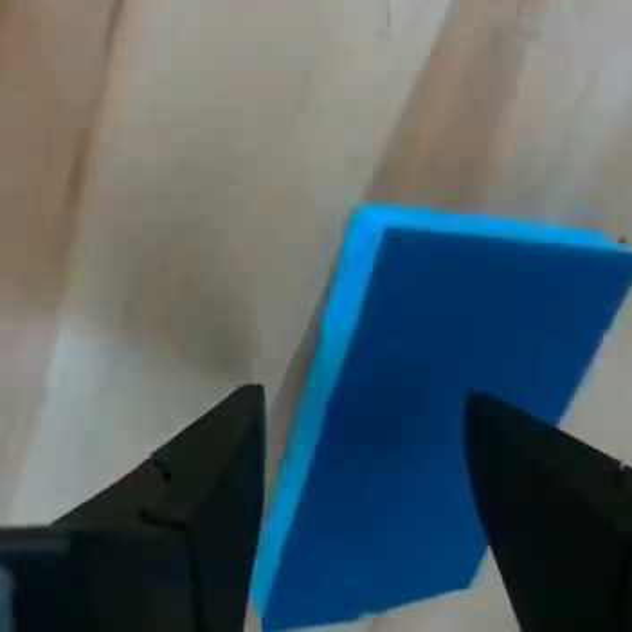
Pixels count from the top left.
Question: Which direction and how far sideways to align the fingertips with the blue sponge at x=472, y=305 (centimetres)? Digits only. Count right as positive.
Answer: +1.9

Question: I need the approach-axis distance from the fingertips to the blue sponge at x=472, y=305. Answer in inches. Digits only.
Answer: 0.4

